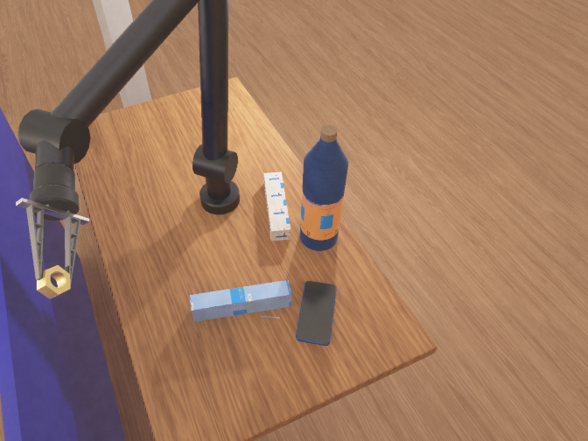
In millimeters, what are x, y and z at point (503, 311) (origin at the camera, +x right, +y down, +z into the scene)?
(718, 314, 1713)

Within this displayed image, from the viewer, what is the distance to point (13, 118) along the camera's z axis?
2.352 m

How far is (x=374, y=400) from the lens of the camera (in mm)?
1498

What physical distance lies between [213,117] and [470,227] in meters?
1.307

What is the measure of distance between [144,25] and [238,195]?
478mm

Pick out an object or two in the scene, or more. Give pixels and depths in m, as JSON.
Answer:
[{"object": "bottle", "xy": [323, 192], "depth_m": 0.961}, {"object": "nut", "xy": [60, 278], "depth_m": 0.677}, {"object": "phone", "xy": [316, 313], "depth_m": 0.993}, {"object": "box", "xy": [241, 300], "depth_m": 0.963}]

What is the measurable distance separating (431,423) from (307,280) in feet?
2.380

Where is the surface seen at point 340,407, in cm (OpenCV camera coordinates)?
(14.1, 56.5, 148.0)

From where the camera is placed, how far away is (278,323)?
38.78 inches

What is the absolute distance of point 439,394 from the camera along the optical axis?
1.517 meters

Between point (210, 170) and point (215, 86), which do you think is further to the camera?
point (210, 170)

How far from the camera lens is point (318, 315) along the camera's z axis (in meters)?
0.990

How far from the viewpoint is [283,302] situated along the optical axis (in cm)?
99.2

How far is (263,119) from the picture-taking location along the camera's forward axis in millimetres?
1414

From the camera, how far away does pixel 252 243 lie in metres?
1.116

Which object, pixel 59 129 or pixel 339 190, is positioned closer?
pixel 59 129

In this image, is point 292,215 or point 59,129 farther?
point 292,215

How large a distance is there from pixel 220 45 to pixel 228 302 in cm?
49.5
